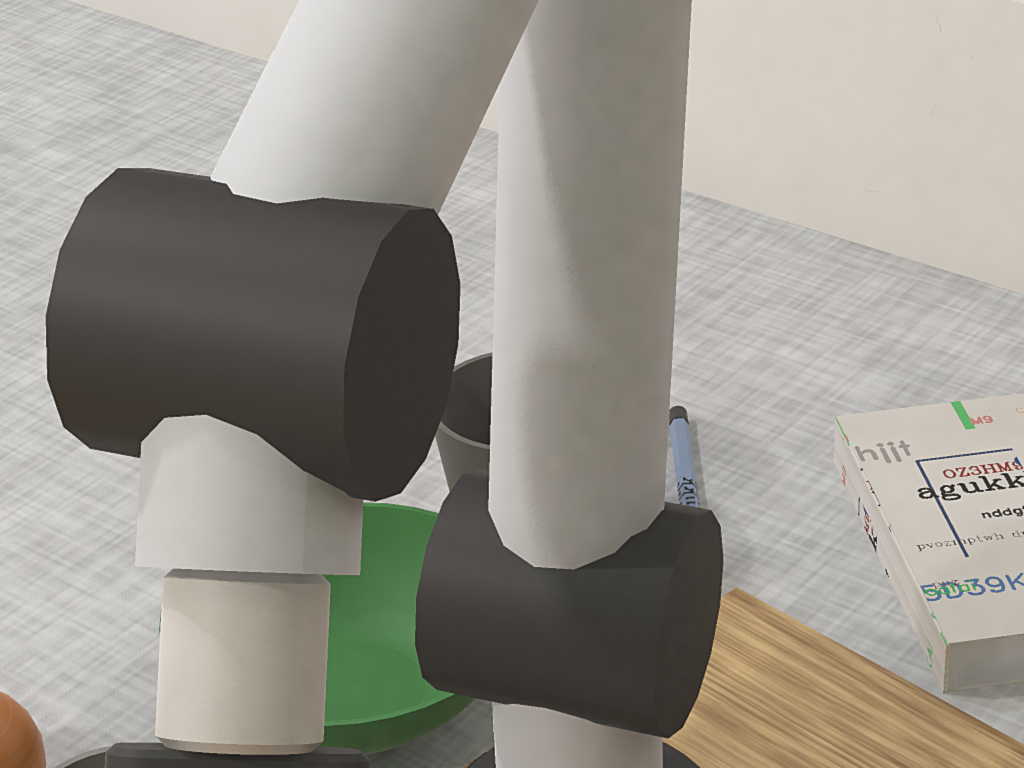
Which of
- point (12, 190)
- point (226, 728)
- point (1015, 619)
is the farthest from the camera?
point (12, 190)

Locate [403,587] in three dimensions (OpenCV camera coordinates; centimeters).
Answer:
(-5.0, 9.4, 116.2)

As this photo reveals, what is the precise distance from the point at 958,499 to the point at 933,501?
1.2cm

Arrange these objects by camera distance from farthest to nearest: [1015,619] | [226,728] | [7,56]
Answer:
1. [7,56]
2. [1015,619]
3. [226,728]

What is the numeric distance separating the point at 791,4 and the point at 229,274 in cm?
77.4

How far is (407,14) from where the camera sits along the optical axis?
0.73 meters

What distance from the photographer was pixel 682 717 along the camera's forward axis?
37.10 inches

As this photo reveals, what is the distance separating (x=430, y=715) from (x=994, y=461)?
329 millimetres

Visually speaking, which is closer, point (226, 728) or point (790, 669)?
point (226, 728)

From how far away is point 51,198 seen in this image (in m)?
1.55

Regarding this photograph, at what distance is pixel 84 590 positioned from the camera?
120.3cm

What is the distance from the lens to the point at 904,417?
1.25m

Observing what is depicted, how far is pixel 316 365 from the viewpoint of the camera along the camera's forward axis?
2.240 feet

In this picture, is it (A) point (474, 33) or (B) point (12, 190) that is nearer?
(A) point (474, 33)

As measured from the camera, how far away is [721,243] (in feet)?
4.80

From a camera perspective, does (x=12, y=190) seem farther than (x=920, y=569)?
Yes

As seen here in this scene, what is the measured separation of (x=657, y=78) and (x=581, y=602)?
0.19m

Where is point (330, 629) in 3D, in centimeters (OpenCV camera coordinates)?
(-8.4, 11.3, 115.9)

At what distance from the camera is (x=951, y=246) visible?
141.6 cm

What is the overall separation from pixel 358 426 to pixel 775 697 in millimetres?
460

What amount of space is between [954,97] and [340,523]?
743mm

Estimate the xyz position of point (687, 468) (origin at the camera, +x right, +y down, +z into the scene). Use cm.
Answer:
(8.7, 4.2, 125.1)

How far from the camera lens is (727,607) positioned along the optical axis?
1165 mm
